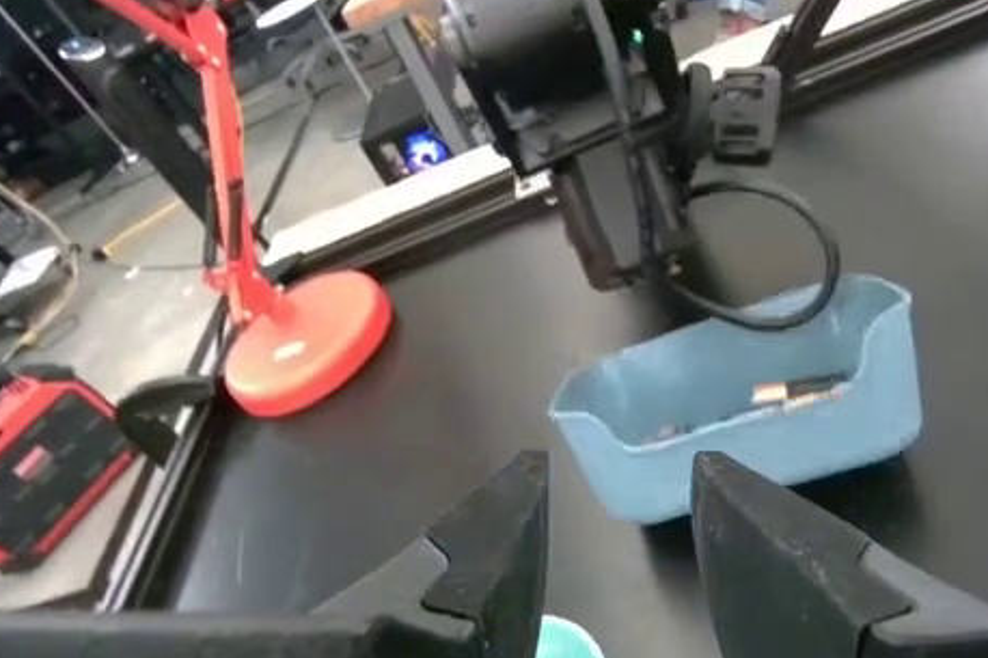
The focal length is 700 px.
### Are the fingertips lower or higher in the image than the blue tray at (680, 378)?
lower

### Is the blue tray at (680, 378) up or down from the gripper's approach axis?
down

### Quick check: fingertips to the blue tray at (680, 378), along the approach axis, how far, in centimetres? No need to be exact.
approximately 23 centimetres

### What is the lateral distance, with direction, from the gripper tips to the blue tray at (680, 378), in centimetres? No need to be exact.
right by 5 centimetres

